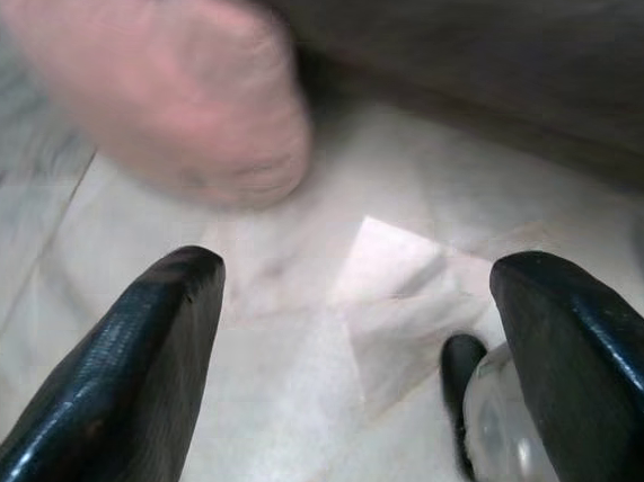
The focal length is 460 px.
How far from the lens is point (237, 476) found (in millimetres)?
611

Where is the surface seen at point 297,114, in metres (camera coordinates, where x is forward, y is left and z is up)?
(0.473, 0.026, 0.132)

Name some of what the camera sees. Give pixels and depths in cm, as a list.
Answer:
- floor [305, 341]: 64.3 cm
- pink pillow [162, 88]: 46.0 cm

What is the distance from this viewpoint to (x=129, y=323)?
66mm

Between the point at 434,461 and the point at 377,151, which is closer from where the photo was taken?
the point at 434,461

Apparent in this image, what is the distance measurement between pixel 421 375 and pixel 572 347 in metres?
0.579

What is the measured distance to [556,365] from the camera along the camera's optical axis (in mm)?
74

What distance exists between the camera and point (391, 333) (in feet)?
2.070

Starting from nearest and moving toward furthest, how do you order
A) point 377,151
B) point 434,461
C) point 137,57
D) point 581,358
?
point 581,358 < point 137,57 < point 434,461 < point 377,151

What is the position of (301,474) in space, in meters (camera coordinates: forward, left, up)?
(0.594, 0.026, -0.303)

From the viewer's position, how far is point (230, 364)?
25.67 inches

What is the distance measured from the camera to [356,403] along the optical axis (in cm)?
61.9

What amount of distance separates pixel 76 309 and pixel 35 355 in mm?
101

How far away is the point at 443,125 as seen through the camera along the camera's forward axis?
2.491 ft

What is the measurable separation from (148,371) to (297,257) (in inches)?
24.22

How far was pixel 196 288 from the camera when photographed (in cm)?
8.0

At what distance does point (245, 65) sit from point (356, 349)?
395 mm

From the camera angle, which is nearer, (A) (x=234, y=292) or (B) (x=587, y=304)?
(B) (x=587, y=304)
